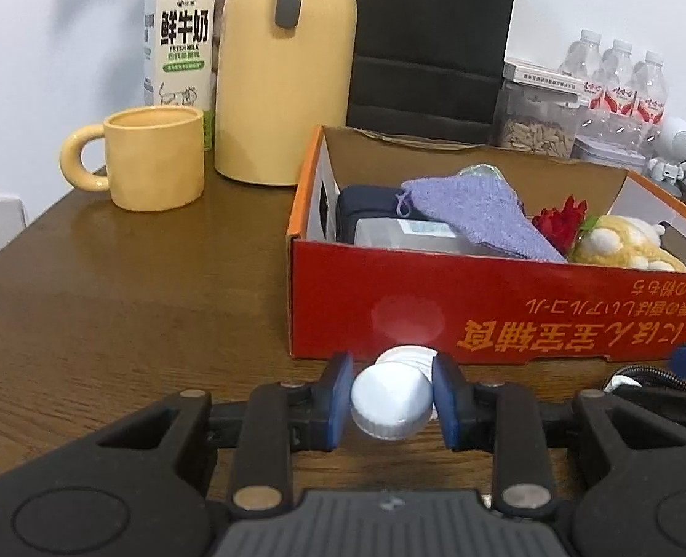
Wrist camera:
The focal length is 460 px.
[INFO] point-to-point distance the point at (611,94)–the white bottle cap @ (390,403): 664 mm.
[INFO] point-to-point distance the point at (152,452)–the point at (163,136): 336 mm.
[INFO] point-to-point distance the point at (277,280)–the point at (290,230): 102 mm.
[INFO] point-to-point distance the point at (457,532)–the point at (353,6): 459 mm.
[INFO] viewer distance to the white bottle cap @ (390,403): 130 mm.
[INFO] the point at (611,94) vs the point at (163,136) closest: The point at (163,136).
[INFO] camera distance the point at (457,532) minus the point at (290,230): -156 mm.
